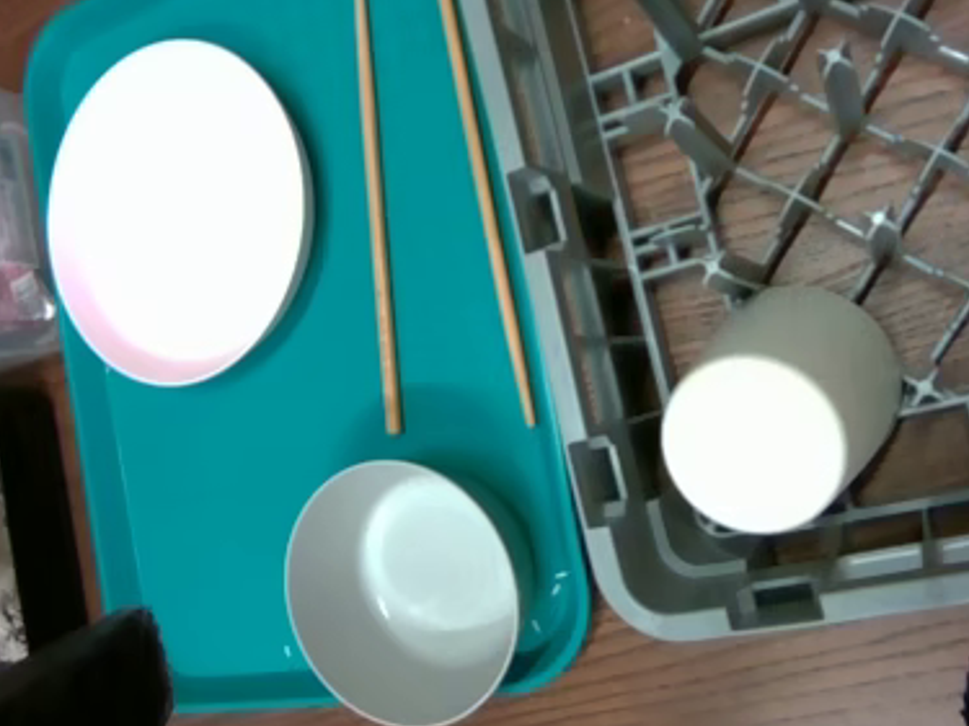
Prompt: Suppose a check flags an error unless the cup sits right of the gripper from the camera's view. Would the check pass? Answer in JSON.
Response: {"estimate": "yes"}

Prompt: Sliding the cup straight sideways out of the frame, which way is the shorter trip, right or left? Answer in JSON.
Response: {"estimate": "right"}

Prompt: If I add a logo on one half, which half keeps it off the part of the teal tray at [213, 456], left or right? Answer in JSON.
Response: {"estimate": "right"}

